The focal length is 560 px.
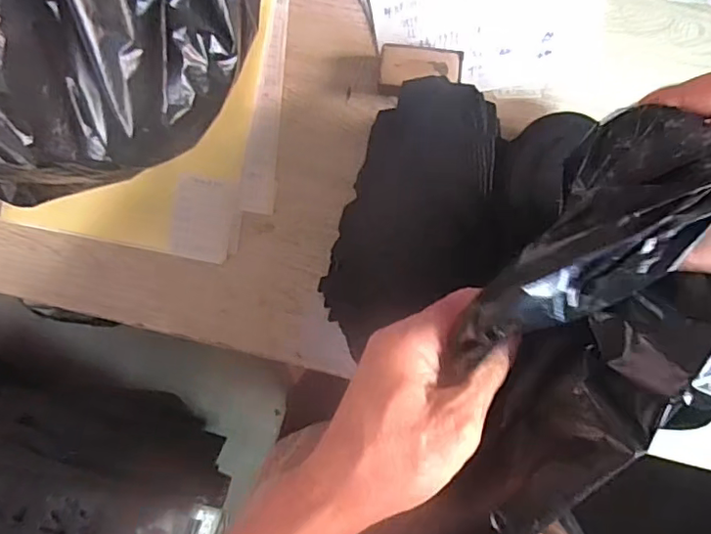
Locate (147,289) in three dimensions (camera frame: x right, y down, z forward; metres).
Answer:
(-0.182, 0.019, 0.498)

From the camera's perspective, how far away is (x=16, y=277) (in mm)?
517

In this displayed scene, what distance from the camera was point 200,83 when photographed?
0.375 meters

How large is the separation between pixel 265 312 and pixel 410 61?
246 millimetres

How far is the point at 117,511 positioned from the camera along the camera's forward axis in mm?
997

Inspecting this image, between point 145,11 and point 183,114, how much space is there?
0.065 metres

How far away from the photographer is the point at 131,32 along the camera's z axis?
0.350 meters

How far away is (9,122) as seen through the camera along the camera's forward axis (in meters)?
0.357

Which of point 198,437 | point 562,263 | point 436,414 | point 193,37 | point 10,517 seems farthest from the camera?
point 198,437

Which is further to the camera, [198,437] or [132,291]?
[198,437]

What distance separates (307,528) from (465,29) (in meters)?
0.407

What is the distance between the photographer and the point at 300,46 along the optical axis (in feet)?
1.591

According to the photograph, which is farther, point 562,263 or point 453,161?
point 453,161

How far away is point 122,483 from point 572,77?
98.4cm

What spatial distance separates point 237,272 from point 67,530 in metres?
0.748

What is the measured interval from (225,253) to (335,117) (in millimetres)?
153

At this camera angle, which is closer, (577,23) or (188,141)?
(188,141)

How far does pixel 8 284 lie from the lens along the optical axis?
0.520 m

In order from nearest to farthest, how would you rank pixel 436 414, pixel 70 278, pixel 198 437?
pixel 436 414 → pixel 70 278 → pixel 198 437

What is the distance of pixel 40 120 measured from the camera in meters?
0.365

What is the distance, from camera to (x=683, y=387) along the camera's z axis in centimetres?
22.0

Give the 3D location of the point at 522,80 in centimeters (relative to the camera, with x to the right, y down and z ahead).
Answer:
(14.5, -16.2, 47.8)

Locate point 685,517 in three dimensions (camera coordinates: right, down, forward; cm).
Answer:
(63.0, 47.7, 105.9)
